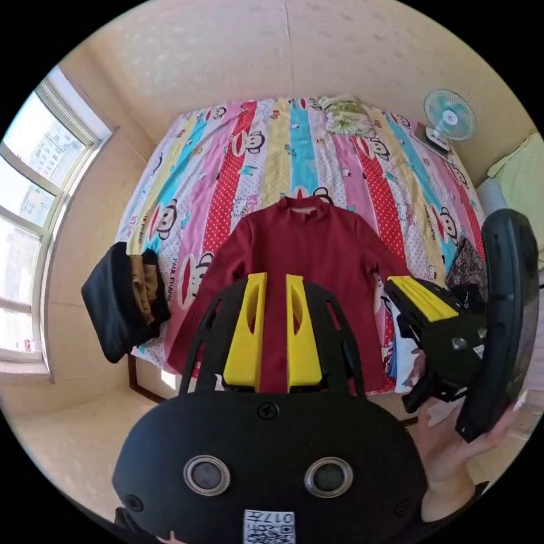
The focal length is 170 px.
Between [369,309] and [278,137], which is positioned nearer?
[369,309]

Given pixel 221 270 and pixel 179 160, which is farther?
pixel 179 160

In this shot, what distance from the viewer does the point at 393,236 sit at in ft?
1.805

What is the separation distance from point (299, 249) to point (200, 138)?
975 mm

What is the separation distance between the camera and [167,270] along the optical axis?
2.076ft

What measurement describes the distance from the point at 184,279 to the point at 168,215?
0.331 m

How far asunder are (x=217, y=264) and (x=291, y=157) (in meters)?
0.596

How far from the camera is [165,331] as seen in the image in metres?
0.572

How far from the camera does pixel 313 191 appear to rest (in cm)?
63.5

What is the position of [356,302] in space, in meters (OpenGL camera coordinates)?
(0.276, -0.099, -0.508)

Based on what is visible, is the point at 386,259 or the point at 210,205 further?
the point at 210,205

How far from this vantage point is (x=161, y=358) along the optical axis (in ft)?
1.747

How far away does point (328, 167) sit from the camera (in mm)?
669

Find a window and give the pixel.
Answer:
[26, 225]

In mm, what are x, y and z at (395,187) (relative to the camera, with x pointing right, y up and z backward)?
(566, 398, -600)

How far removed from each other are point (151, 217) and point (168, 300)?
0.438 meters

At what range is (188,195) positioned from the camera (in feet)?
2.297

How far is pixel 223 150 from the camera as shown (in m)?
0.760
